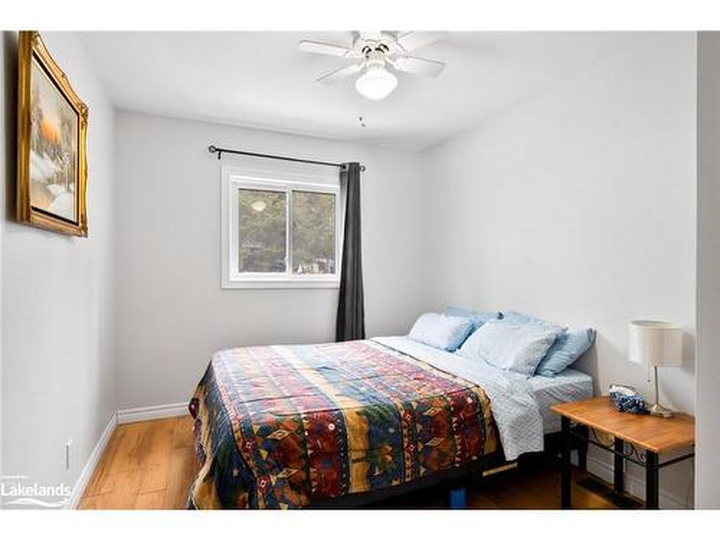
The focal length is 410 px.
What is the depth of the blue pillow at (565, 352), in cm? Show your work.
Endpoints: (541, 375), (589, 327)
True size ≈ 41.5 cm
Apparent size = √((589 − 541)² + (375 − 327)²) = 68 px
Distance from the camera = focal length × true size / apparent size = 410 × 41.5 / 68 = 250.2 cm
